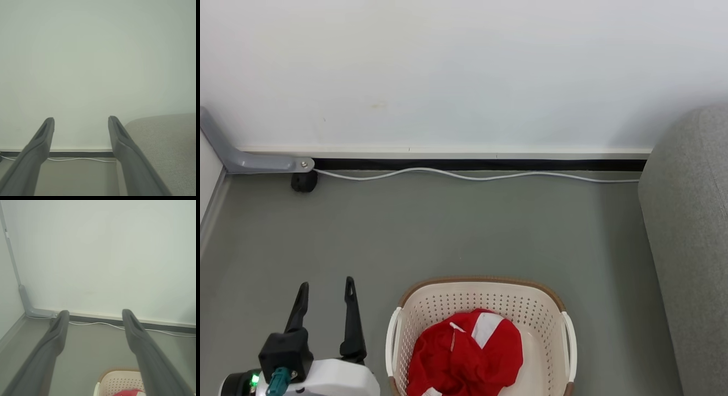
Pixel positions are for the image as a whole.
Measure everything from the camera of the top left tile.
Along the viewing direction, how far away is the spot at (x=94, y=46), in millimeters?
565 millimeters
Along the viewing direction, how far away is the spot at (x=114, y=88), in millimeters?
636 millimeters
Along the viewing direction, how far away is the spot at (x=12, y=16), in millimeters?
514 millimeters
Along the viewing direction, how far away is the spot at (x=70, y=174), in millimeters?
689 millimeters
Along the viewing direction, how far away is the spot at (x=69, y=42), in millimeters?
558 millimeters
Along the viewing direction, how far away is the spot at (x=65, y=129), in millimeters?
732 millimeters
